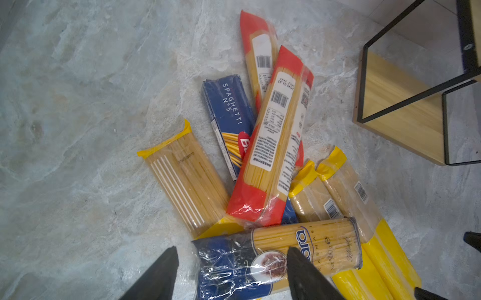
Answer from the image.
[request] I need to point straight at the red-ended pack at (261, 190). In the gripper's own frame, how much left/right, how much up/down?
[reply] 39 millimeters right, 63 millimeters down
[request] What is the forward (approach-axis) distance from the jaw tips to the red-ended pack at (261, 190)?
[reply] 134 millimeters
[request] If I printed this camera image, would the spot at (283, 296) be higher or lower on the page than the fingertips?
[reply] lower
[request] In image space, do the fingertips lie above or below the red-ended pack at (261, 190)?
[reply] below
